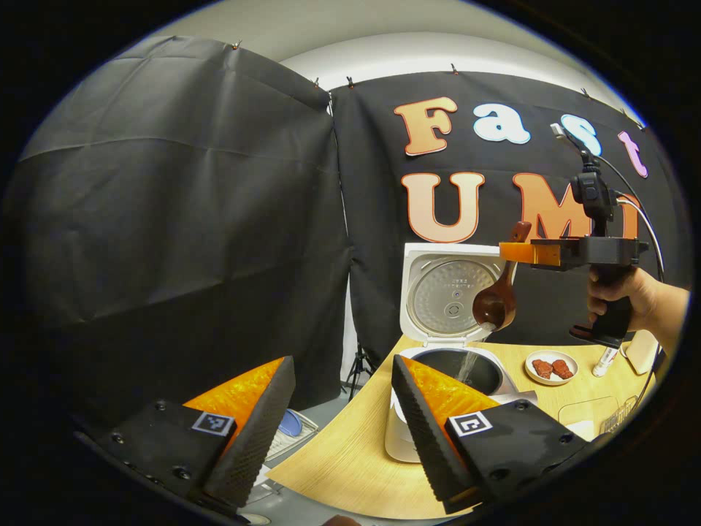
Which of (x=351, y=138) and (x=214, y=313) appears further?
(x=351, y=138)

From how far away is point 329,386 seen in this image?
1.207 metres

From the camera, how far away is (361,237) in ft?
3.542

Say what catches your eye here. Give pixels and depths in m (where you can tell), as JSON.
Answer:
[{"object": "white rice cooker", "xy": [401, 431], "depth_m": 0.254}, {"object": "white bottle", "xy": [604, 359]}, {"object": "small white plate", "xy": [551, 367]}, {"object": "tripod", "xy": [358, 365], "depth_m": 1.304}, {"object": "wooden spoon", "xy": [496, 301], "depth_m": 0.306}]

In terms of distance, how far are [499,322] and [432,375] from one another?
258mm

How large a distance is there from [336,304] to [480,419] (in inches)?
41.20

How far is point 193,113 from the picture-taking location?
0.404 m

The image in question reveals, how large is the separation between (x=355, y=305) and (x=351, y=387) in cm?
75.0

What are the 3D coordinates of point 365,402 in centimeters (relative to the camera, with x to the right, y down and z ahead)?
(4.1, 39.2, 48.5)

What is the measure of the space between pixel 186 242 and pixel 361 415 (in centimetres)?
62.1

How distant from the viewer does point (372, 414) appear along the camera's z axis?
1.427 ft

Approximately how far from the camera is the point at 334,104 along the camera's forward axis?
1011 mm

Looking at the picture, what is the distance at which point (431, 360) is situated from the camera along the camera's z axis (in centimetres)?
47.8

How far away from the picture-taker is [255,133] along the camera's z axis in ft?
2.008

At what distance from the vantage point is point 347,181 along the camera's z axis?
1.050 m

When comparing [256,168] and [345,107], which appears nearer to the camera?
[256,168]

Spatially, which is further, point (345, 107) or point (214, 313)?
point (345, 107)

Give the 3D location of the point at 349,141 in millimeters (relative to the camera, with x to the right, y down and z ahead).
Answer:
(0, -682, 1012)
